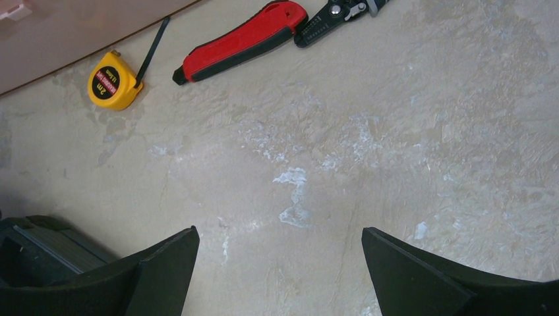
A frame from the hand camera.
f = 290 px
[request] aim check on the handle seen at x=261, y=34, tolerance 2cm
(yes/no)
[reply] No
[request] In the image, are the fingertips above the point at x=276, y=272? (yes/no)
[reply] Yes
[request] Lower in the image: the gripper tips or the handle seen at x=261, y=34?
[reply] The gripper tips
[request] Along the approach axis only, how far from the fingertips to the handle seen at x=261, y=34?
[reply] 21.3cm
